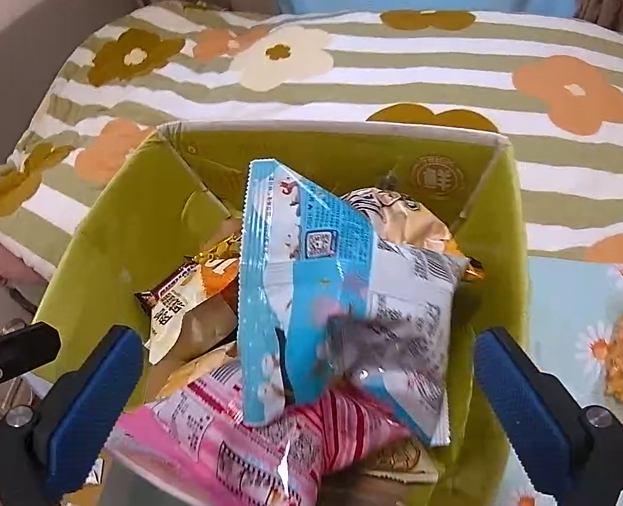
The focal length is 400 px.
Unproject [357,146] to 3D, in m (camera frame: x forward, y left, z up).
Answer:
(0.287, -0.035, 0.079)

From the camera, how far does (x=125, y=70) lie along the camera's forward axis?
98.2cm

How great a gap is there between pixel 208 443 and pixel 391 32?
104.3cm

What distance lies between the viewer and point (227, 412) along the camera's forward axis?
6.69 inches

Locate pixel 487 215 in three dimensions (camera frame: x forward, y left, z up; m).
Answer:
(0.253, -0.120, 0.024)

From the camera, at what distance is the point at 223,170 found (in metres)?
0.360

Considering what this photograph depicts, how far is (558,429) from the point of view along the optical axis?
0.065 meters

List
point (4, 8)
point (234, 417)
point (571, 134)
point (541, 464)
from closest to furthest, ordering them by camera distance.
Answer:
point (541, 464), point (234, 417), point (571, 134), point (4, 8)

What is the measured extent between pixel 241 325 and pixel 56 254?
2.227 ft

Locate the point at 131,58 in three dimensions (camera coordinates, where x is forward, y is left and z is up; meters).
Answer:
(1.010, 0.546, 0.579)

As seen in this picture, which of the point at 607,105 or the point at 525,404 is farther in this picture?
the point at 607,105

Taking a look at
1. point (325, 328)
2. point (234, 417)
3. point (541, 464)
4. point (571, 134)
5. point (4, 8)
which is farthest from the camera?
point (4, 8)

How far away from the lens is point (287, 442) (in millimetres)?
159

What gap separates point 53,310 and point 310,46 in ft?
3.017

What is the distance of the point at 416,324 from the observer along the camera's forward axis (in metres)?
0.152

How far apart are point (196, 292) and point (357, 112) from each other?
0.637 m

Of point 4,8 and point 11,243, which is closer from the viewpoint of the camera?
point 11,243

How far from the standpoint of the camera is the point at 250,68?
940 mm

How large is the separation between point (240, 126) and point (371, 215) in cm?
13.8

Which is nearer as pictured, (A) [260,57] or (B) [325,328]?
(B) [325,328]

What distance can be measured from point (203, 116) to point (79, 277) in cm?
70.7

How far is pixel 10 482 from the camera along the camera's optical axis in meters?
0.048

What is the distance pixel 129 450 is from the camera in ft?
0.585
